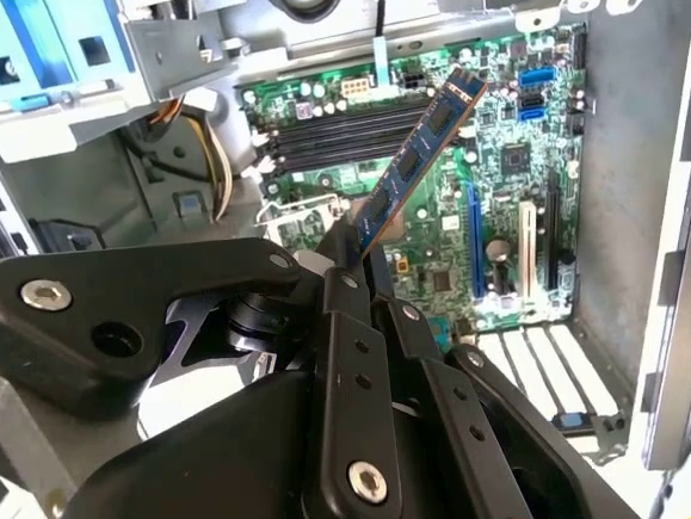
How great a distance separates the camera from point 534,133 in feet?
1.158

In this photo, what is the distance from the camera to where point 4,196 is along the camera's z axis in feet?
0.753

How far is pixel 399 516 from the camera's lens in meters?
0.061

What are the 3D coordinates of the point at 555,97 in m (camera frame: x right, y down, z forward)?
(0.150, -0.116, 0.340)

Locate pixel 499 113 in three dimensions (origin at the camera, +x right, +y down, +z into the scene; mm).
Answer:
(112, -106, 347)

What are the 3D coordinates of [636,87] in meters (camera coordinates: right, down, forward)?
(0.168, -0.099, 0.275)

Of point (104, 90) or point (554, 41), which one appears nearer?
point (104, 90)

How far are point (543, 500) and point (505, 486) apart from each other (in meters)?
0.025

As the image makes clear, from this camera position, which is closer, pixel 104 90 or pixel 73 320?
pixel 73 320

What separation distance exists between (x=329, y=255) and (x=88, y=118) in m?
0.148

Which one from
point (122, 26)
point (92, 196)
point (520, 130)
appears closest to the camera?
point (122, 26)

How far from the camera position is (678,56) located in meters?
0.236

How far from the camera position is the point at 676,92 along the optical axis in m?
0.242

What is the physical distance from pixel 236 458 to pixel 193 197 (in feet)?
1.173

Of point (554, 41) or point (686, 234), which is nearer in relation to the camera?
point (686, 234)

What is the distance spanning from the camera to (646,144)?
275 mm

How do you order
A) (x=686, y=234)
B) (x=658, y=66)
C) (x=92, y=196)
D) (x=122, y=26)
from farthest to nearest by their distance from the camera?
(x=92, y=196) > (x=658, y=66) > (x=686, y=234) > (x=122, y=26)

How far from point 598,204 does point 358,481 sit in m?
0.347

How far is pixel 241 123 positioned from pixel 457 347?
30.0cm

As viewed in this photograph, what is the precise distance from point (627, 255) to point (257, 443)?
1.057 ft

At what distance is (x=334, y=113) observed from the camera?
34.7 cm

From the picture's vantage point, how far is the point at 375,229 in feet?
0.484

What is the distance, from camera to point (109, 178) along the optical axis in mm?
344
